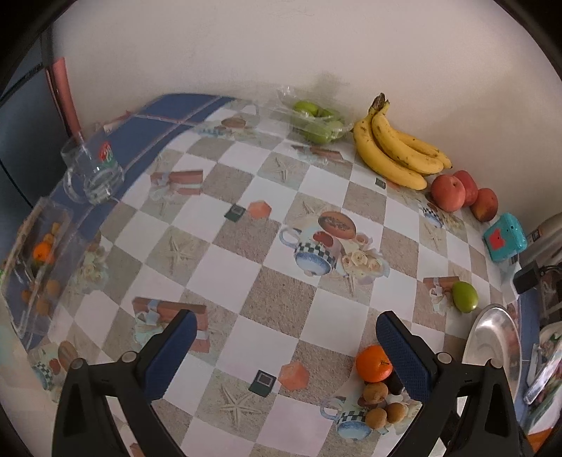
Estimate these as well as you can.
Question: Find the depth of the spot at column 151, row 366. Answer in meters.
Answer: It's 0.059 meters away.

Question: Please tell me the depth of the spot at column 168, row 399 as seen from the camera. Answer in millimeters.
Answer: Looks like 153 millimeters.

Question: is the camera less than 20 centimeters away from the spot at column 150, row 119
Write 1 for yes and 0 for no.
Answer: 0

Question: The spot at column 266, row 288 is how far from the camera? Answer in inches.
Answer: Somewhere near 8.9 inches.

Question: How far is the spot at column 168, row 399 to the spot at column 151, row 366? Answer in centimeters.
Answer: About 15.9 centimeters.

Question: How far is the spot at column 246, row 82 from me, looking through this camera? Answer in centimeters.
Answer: The camera is 39.9 centimeters from the spot at column 246, row 82.

